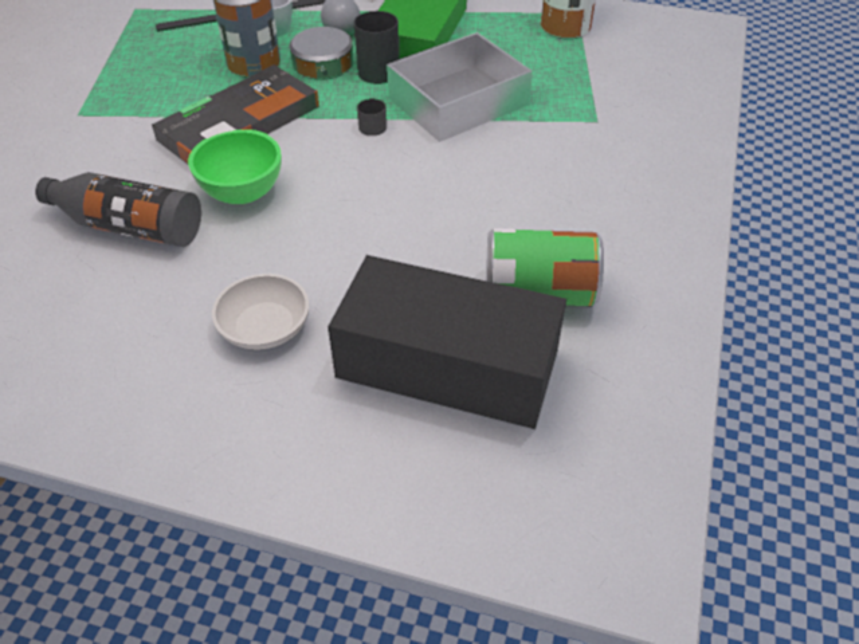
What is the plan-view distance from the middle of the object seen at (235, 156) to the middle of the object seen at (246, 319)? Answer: 212mm.
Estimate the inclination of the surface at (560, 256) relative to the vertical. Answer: 61°.
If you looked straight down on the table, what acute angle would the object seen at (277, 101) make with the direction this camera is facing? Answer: 45°.
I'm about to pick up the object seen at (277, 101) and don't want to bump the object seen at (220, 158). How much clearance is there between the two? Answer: 21mm.
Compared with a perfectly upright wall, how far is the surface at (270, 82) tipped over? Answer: 90°.
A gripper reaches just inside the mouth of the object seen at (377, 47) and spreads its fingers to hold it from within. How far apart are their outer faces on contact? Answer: 55mm.
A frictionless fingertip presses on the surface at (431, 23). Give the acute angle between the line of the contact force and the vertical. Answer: 0°.
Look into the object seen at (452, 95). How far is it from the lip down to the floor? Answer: 46mm.
